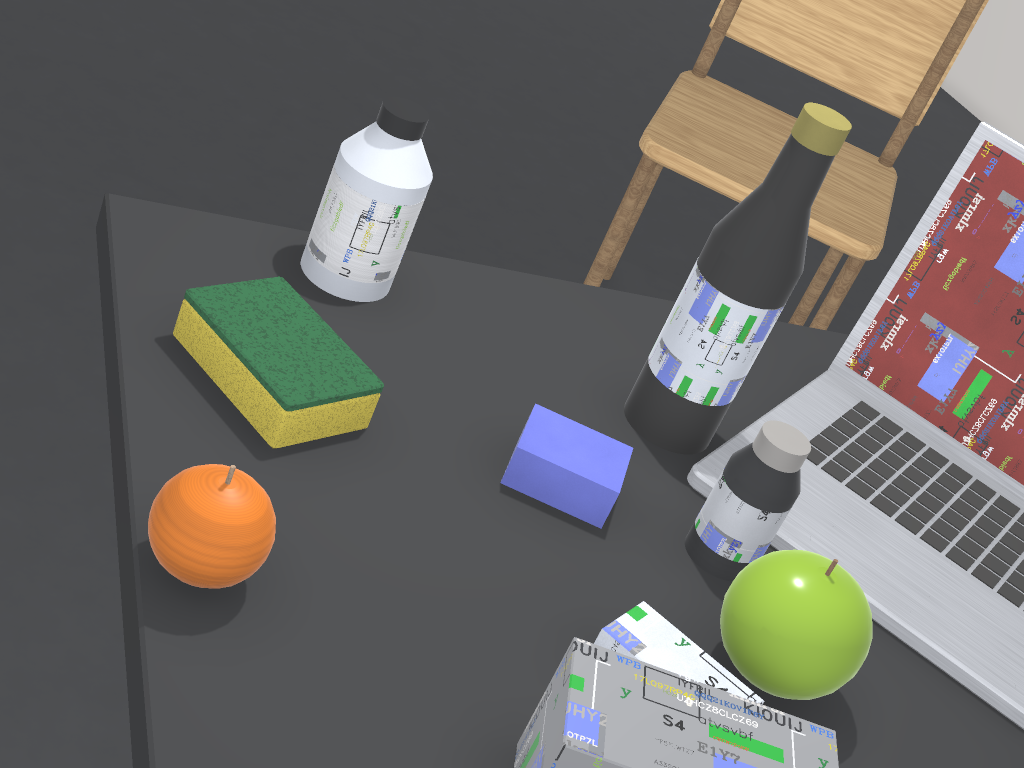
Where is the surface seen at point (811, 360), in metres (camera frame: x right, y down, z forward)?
(0.220, -0.017, 1.213)

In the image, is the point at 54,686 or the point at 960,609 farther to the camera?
the point at 54,686

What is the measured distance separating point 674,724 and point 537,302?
0.462 metres

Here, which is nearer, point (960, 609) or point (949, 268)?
point (960, 609)

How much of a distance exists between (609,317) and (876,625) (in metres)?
0.300

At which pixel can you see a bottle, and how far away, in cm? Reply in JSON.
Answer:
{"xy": [734, 294], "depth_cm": 98.1}

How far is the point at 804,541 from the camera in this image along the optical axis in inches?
39.14

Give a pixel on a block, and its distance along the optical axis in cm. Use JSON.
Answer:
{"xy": [568, 466], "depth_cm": 93.9}

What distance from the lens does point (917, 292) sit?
114.5 centimetres

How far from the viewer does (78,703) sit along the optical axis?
1951 mm

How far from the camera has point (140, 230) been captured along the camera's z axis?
3.367 feet

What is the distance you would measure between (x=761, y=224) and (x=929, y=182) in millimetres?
3588

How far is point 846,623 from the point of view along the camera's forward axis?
84.7cm

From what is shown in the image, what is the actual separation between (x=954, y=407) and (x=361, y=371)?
0.448 m

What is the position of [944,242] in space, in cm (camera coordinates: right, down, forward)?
(29.6, -9.7, 113.0)

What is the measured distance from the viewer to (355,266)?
103.5 centimetres

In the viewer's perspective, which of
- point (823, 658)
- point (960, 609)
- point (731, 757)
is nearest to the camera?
point (731, 757)

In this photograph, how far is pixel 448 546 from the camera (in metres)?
0.887

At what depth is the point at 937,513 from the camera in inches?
42.43
